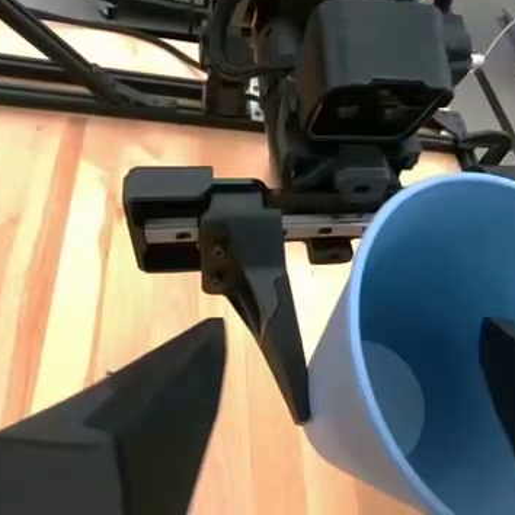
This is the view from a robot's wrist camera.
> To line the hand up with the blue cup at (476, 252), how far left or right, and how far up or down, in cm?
3.8 to the right, 0.9 up
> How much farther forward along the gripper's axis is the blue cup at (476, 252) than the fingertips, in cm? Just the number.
3.1
